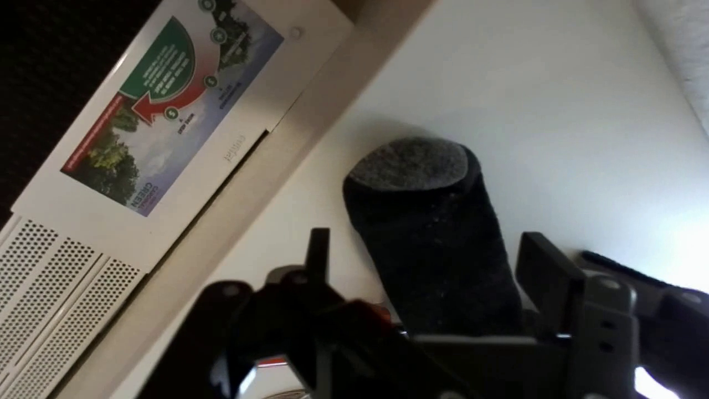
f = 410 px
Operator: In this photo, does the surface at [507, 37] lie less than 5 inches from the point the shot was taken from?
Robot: no
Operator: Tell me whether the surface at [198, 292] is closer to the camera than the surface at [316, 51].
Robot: yes
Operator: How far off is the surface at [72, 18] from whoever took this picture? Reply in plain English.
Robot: The depth is 11.9 inches.
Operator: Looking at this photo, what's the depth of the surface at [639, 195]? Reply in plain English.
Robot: It's 12.0 inches away.
